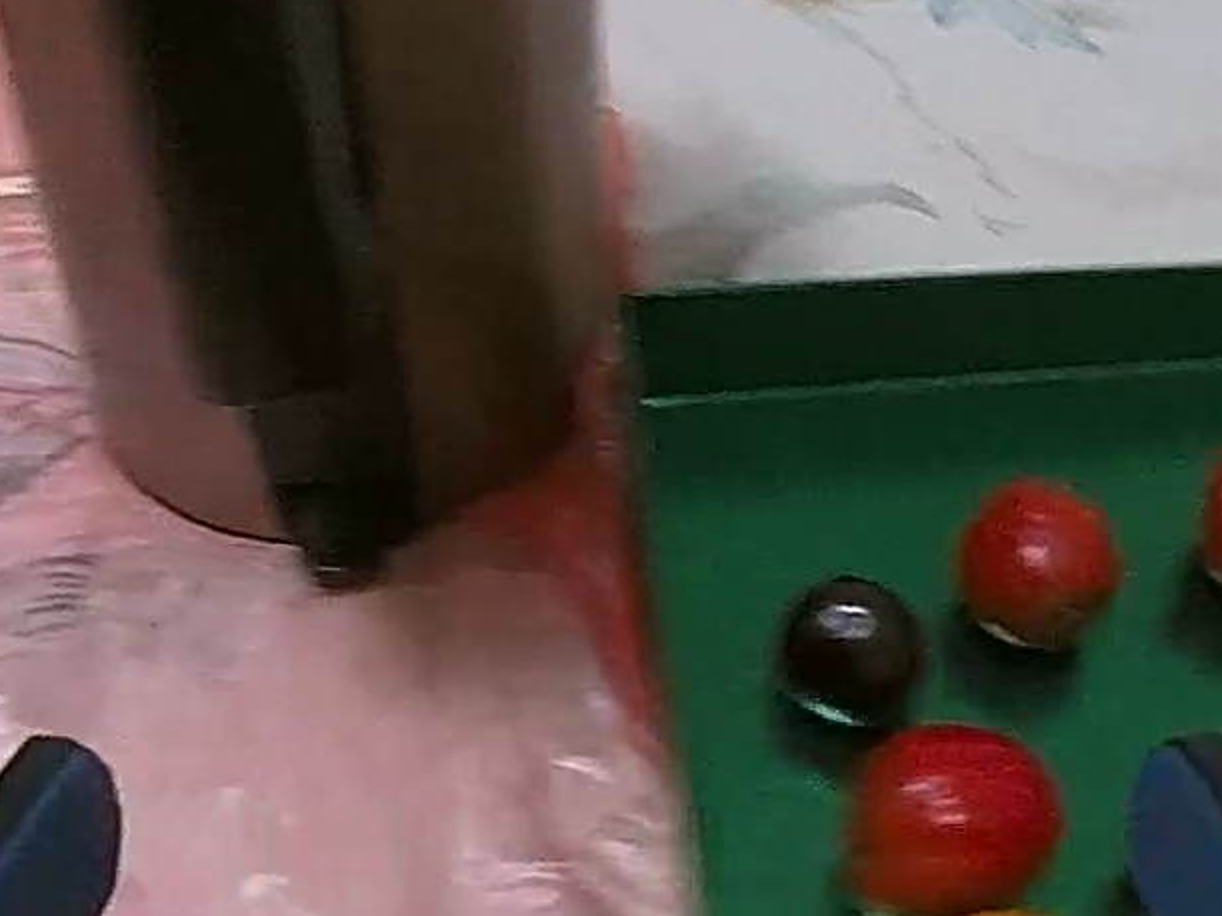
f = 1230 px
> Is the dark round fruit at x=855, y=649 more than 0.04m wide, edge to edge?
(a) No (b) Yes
(a)
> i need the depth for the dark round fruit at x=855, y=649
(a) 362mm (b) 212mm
(b)
